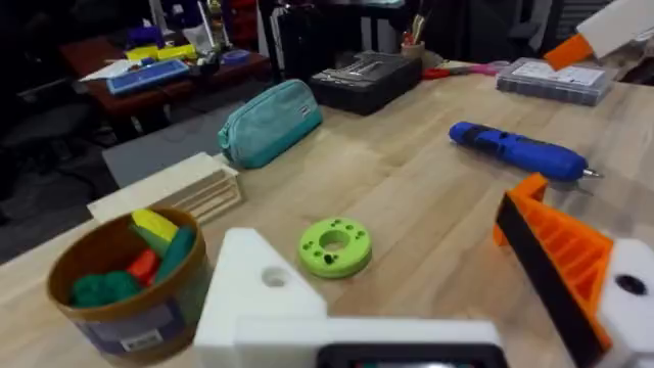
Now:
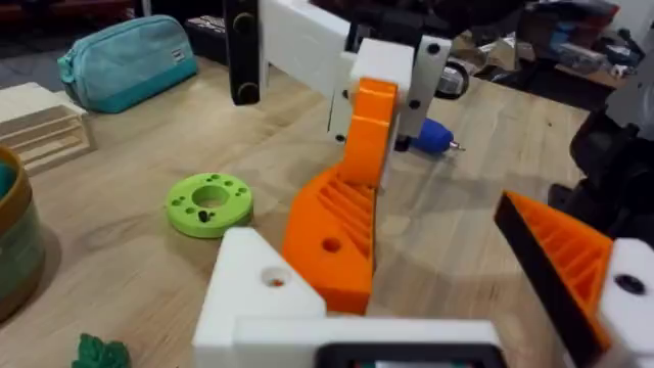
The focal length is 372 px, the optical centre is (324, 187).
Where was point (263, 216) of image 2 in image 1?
[381, 257]
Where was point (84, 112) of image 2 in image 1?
[237, 173]
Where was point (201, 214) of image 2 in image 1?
[326, 257]
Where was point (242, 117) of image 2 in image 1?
[361, 160]
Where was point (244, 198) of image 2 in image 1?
[363, 241]
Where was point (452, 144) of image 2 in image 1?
[586, 172]
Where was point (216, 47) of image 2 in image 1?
[335, 96]
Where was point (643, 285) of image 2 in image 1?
on the gripper
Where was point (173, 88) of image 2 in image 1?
[302, 139]
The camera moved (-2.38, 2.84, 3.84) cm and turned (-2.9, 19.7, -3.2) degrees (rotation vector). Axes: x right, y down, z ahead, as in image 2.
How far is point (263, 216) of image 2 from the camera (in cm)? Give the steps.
In image 1: (381, 257)
Lens distortion: small
Without the rotation = (381, 257) rotated by (2.9, -19.7, 3.2) degrees = (248, 237)
Disparity in y = 237 − 216 = 21 px
Pixels from centre = 237 − 187 = 50 px
Depth = (focal length × move down − pixels from centre × move ahead) / disparity = (372 × 2.84 − 50 × 3.84) / 21 = (1056.48 − 192) / 21 = 864.48 / 21 = 41.2 cm
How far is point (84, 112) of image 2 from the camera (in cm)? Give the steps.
In image 1: (237, 173)
Lens distortion: small
Without the rotation = (237, 173) rotated by (2.9, -19.7, 3.2) degrees = (85, 141)
Disparity in y = 141 − 112 = 29 px
Pixels from centre = 141 − 187 = -46 px
Depth = (focal length × move down − pixels from centre × move ahead) / disparity = (372 × 2.84 − (-46) × 3.84) / 29 = (1056.48 − (-176.64)) / 29 = 1233.12 / 29 = 42.5 cm
